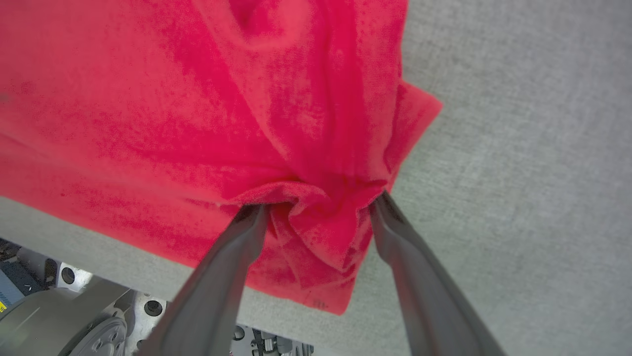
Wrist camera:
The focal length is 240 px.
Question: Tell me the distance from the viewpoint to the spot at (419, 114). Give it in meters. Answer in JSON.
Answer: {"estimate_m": 0.090}

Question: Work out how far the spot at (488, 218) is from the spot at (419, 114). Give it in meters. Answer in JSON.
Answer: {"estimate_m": 0.061}

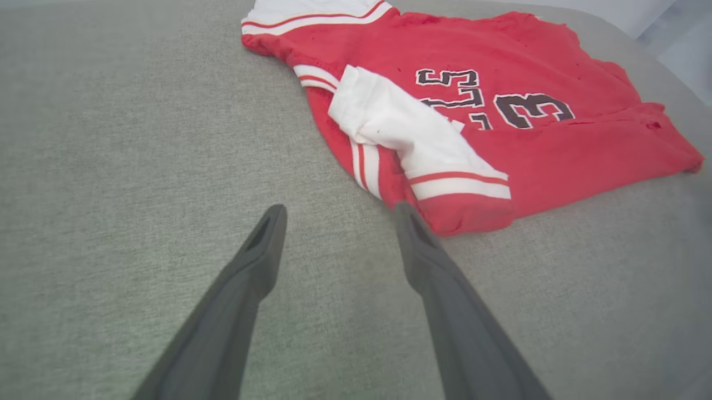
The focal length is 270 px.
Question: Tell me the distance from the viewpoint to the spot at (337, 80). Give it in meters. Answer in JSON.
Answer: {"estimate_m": 0.209}

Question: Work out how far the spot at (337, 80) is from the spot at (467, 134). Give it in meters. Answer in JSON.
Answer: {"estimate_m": 0.115}

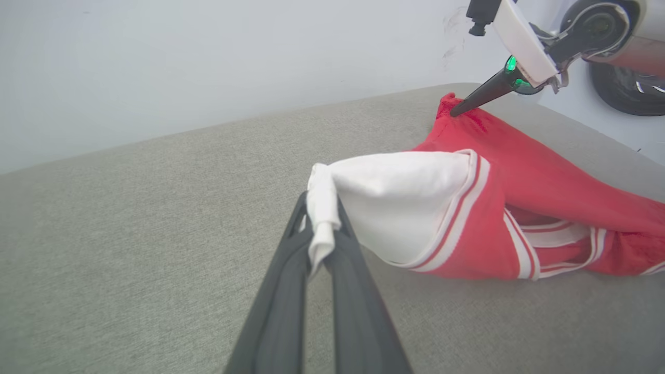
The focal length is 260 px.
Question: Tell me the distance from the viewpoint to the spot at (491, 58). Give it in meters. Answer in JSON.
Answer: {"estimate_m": 0.871}

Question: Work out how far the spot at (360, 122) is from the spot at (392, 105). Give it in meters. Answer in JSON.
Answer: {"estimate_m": 0.101}

